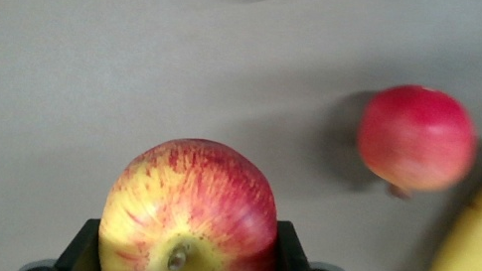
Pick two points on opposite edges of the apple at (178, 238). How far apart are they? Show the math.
Actual span ≈ 6.4 cm
Opposite edges: (99, 238), (275, 238)
Apparent span = 275 - 99 = 176 px
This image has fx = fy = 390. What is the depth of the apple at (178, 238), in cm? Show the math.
Depth = focal length · actual span / apparent span = 390 · 6.4 / 176 = 14.2 cm
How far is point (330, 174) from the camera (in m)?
0.340
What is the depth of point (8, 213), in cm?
36.9
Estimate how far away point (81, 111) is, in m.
0.355
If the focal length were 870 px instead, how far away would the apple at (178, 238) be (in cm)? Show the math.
Depth = focal length · actual span / apparent span = 870 · 6.4 / 176 = 31.6 cm
